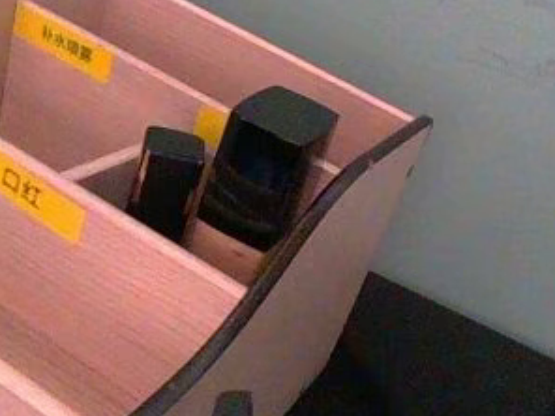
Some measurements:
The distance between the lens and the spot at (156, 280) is 234mm.
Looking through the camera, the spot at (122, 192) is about 278mm away.
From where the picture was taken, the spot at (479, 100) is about 390mm away.
